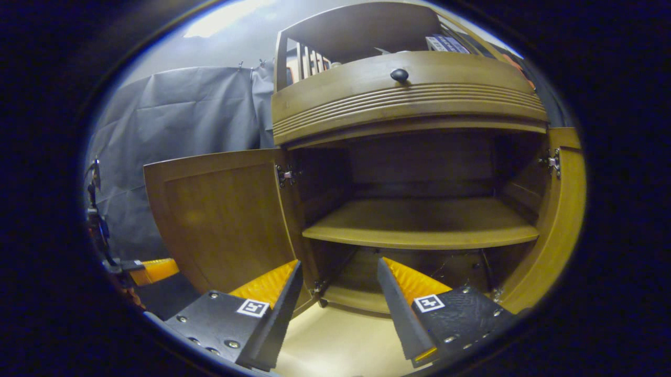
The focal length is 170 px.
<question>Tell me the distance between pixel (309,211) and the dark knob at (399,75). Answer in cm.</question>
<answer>Approximately 43.9 cm.</answer>
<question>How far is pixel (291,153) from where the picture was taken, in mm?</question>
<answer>It's roughly 425 mm from the lens.</answer>
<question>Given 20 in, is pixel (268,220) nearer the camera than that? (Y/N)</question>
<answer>Y</answer>
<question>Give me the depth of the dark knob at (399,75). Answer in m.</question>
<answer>Approximately 0.201 m.</answer>
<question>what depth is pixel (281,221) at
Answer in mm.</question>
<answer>Pixel (281,221) sits about 400 mm away.</answer>
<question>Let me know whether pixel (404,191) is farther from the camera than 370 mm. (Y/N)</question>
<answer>Y</answer>
